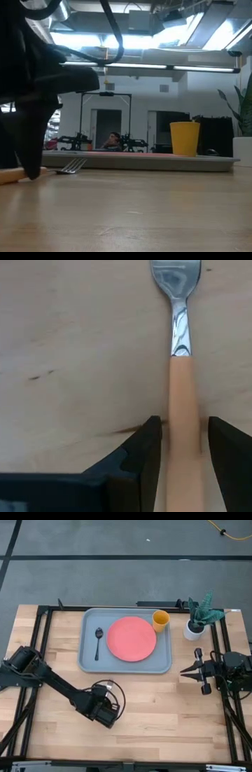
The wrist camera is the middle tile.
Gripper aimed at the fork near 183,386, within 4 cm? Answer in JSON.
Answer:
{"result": true}
